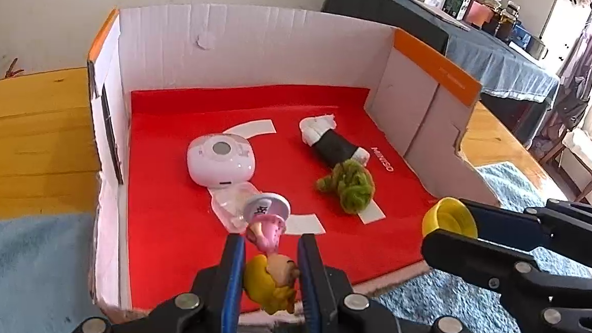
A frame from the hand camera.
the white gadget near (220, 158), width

0.049 m.

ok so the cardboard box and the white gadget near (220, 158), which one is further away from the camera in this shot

The cardboard box.

